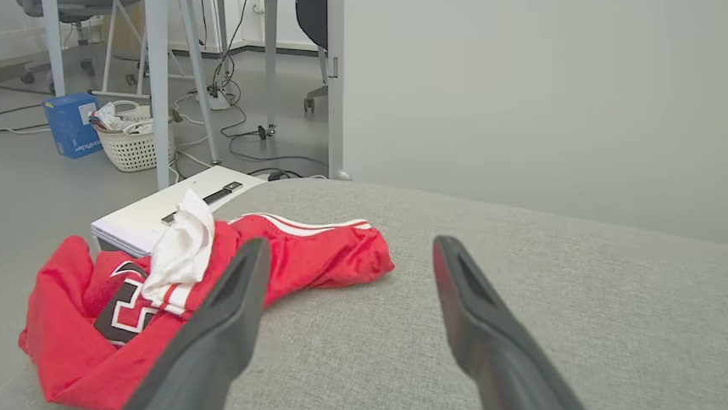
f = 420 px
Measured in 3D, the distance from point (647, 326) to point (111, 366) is 360 millimetres.
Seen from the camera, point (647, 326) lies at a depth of 306 millimetres.
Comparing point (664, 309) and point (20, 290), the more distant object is point (20, 290).
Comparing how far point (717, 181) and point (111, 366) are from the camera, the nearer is point (111, 366).
